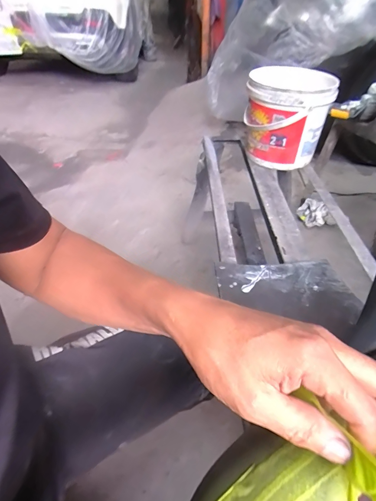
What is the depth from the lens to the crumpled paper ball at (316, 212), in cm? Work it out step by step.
Opposite edges: (296, 214), (331, 215)
Physical span across the line of sight ≈ 13.7 cm
Apparent span = √((331 − 296)² + (215 − 214)²) = 35 px
Focal length ≈ 310 px
Distance = focal length × physical span / apparent span = 310 × 13.7 / 35 = 121.3 cm
